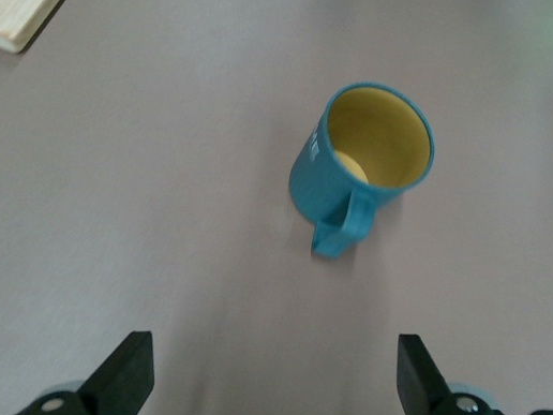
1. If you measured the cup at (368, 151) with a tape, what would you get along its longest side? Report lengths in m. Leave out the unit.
0.115
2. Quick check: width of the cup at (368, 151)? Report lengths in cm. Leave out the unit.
6.5
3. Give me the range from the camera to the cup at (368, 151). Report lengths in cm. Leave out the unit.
32.8
